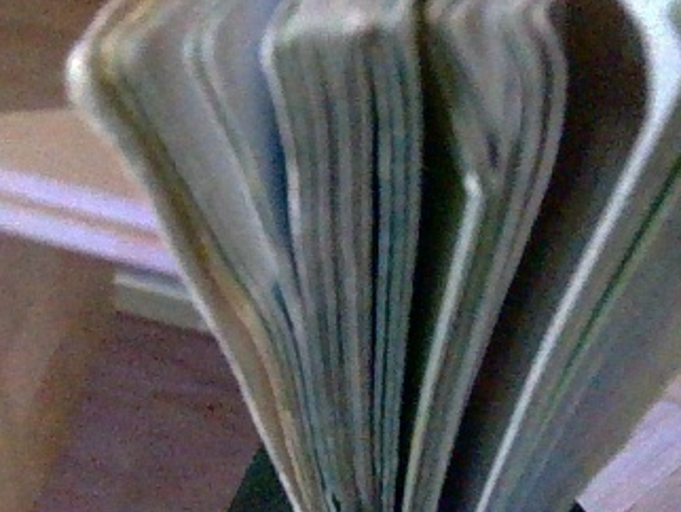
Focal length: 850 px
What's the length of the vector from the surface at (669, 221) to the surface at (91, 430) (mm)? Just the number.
884
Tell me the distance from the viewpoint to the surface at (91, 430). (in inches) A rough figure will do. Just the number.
35
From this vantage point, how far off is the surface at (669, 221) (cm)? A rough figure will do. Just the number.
6
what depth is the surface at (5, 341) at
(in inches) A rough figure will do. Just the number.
23
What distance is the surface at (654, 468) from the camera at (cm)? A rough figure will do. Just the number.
42
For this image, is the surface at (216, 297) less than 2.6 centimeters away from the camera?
No
